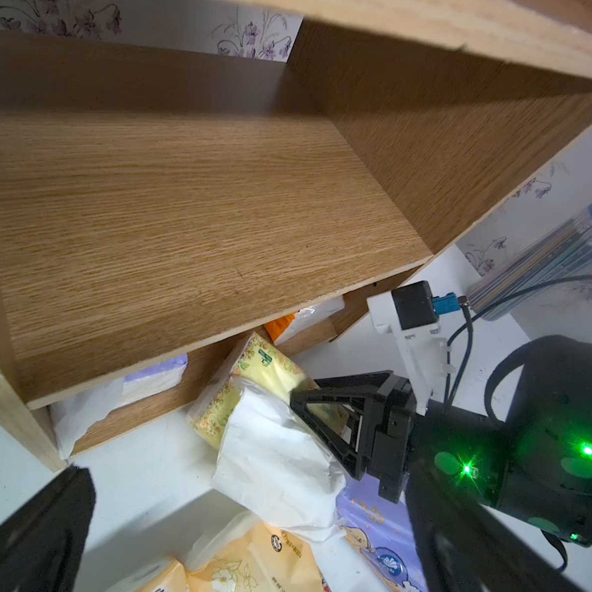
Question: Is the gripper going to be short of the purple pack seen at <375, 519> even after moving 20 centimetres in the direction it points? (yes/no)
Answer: No.

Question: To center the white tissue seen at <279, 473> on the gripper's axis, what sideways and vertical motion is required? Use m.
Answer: Right by 0.022 metres and down by 0.155 metres.

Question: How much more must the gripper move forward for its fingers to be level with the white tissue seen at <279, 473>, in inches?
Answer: 4.5 inches.

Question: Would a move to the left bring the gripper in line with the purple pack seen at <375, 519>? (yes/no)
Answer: No.

